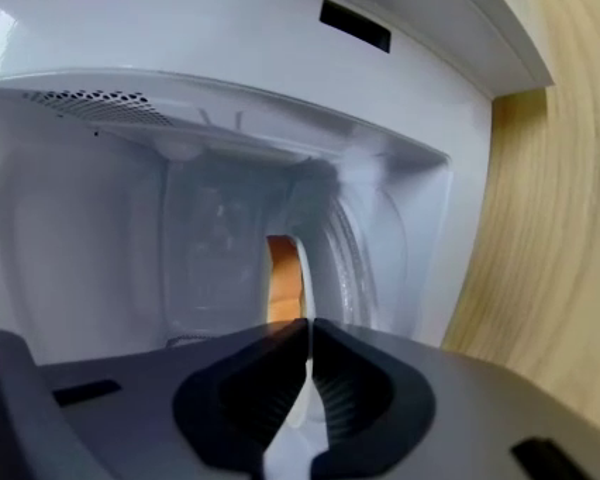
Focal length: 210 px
The point at column 435, row 304 or the point at column 290, row 52, which one's closer?
Answer: The point at column 290, row 52
For this photo, is the point at column 411, row 133 or the point at column 495, row 138 closer to the camera?
Answer: The point at column 411, row 133
Find the depth of the point at column 473, row 44. Answer in cm. No need to be exact.
Answer: 4 centimeters
Please report the distance between the lens and the point at column 327, row 380. Answer in cm. No need to be exact.
Answer: 9 centimeters
How far is the point at column 499, row 254 from where the picture was taken? Answer in cm. No need to be exact.
Answer: 9 centimeters
How long would a straight line from the point at column 473, row 44 to the point at column 327, row 380 be? Answer in cm. No need to be exact.
Answer: 15 centimeters
